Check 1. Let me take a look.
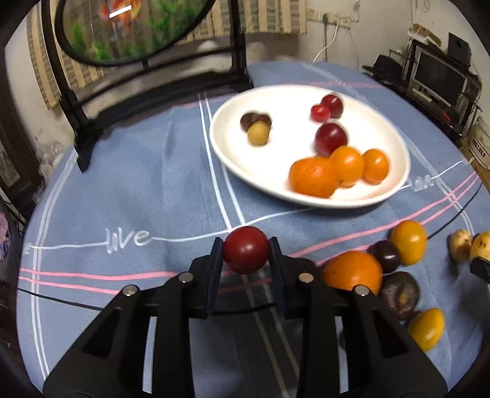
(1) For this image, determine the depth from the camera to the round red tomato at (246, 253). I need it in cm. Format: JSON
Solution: {"value_cm": 11.0}
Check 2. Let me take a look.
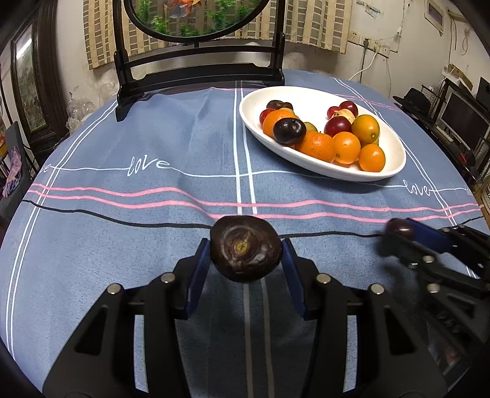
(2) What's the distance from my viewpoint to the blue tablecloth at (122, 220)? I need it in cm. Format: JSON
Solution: {"value_cm": 15.0}
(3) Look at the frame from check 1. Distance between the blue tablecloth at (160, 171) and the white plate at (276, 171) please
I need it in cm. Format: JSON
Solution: {"value_cm": 13.6}
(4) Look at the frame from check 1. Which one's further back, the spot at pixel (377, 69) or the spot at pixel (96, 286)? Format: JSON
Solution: {"value": "spot at pixel (377, 69)"}
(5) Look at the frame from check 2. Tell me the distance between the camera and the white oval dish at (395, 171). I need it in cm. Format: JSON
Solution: {"value_cm": 15.6}
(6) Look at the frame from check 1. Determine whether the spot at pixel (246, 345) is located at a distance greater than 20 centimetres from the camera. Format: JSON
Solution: {"value": false}
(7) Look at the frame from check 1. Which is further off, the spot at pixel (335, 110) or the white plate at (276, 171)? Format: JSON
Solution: {"value": "spot at pixel (335, 110)"}
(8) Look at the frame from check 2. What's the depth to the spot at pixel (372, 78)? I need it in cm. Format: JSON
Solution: {"value_cm": 82.0}
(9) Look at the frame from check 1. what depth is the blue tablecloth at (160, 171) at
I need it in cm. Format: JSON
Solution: {"value_cm": 20.9}
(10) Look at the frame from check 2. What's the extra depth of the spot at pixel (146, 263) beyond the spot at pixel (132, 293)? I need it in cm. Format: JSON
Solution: {"value_cm": 5.8}
